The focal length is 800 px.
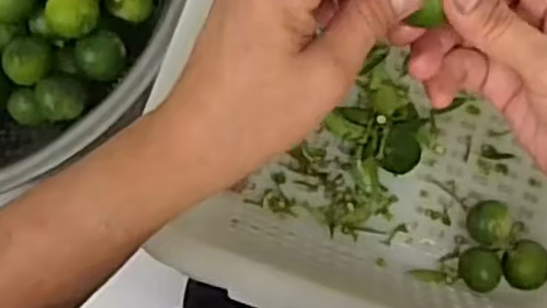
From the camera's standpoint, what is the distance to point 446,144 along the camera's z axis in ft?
1.559

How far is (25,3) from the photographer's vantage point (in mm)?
434

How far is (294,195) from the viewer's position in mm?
471

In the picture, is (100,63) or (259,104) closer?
(259,104)

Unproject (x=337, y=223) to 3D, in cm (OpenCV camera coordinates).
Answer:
(3.7, 4.0, 46.4)

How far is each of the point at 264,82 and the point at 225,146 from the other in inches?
1.12

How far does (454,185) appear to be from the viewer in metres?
0.472

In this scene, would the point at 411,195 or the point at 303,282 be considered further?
the point at 411,195

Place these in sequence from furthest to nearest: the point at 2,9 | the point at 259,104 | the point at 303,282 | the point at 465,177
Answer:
1. the point at 465,177
2. the point at 2,9
3. the point at 303,282
4. the point at 259,104

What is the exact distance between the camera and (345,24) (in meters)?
0.306

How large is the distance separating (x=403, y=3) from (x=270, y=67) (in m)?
0.066

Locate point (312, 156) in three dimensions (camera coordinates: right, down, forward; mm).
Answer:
(23, 1, 473)

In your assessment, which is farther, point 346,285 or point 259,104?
point 346,285

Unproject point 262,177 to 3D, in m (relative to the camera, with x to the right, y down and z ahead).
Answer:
(-0.006, 0.013, 0.472)

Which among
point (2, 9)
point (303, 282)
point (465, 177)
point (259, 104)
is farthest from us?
point (465, 177)

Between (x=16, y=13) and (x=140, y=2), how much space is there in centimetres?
6.4

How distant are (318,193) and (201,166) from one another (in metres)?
0.174

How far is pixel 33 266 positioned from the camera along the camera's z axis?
1.045 ft

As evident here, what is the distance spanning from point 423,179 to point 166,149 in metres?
0.207

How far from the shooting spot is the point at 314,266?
41.1 cm

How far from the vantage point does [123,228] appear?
318 millimetres

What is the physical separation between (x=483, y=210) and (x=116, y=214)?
22.9 cm

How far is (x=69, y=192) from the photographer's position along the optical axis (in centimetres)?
32.0
